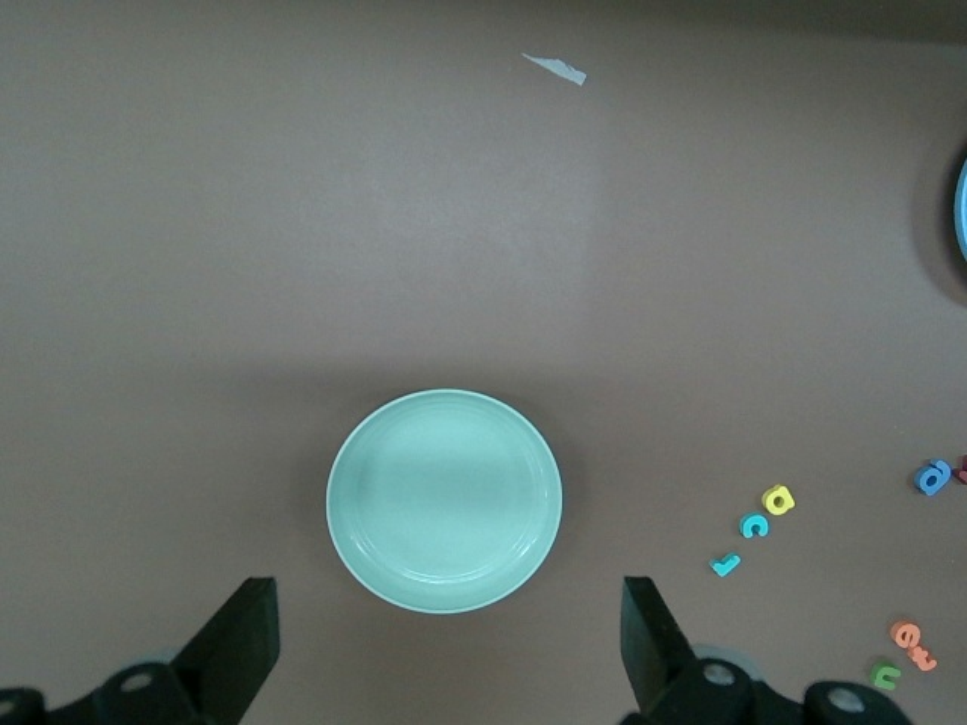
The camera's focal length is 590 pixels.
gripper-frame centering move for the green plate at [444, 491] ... left: 1 inch, down: 3 inches
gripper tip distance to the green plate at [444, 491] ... 14 inches
